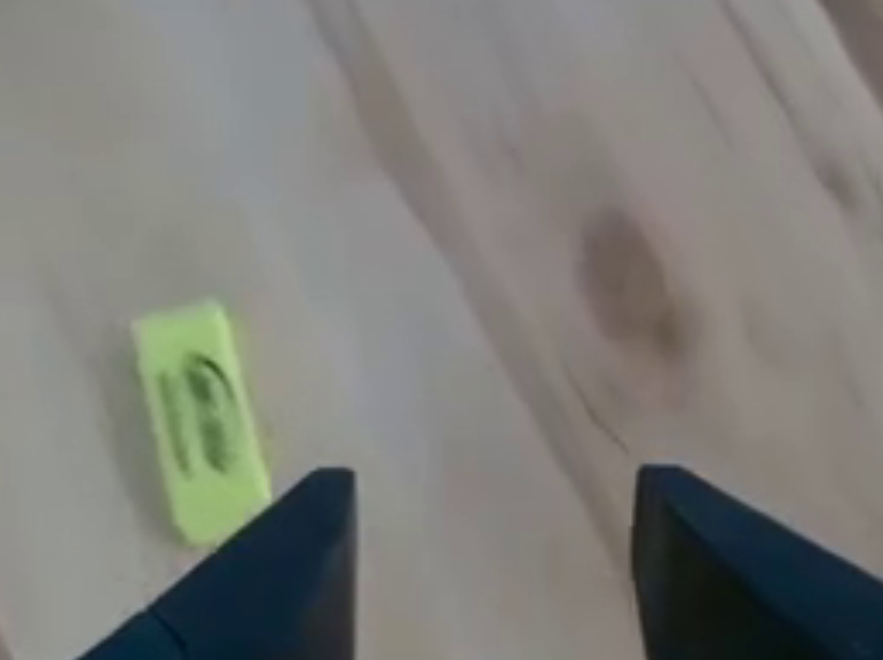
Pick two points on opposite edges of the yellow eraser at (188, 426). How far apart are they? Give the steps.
Physical span ≈ 2.2 cm
Edges: (153, 435), (253, 412)
Span in the image = sqrt((253 - 153)^2 + (435 - 412)^2) = 103 px
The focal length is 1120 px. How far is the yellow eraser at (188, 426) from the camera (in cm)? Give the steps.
Distance from the camera = focal length * physical span / span in the image = 1120 * 2.2 / 103 = 23.9 cm
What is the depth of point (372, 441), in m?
0.237
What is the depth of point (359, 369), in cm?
23.9
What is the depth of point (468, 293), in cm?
23.9
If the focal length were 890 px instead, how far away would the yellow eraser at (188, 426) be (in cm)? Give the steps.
Distance from the camera = focal length * physical span / span in the image = 890 * 2.2 / 103 = 19.0 cm
